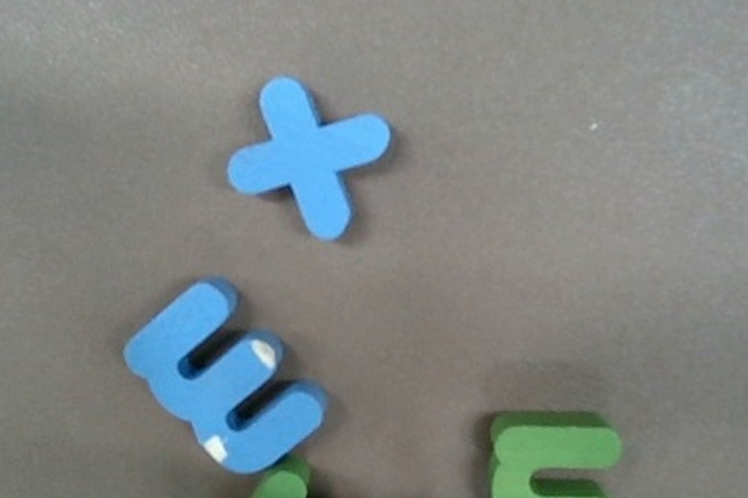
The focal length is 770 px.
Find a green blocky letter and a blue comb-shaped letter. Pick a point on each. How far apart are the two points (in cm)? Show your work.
Green blocky letter: at (519, 481), depth ≈ 14.8 cm
Blue comb-shaped letter: at (224, 378), depth ≈ 14.7 cm
Offset in the image plane ≈ 6.0 cm
Depth offset = 14.8 − 14.7 = 0.1 cm
Distance = √(offset in the image plane² + depth offset²) = √(6.0² + 0.1²) = 6.0 cm
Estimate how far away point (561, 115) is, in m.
0.14
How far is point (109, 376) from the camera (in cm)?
15.7
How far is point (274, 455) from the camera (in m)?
0.15
